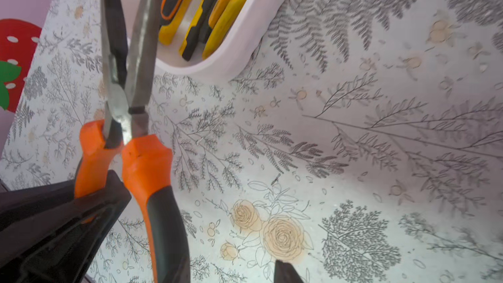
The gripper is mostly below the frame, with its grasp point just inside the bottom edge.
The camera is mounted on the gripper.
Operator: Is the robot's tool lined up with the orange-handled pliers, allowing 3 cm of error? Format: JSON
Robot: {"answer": false}
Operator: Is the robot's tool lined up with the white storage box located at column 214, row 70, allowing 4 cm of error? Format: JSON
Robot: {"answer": false}
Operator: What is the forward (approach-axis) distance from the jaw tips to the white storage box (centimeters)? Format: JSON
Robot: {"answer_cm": 14.2}
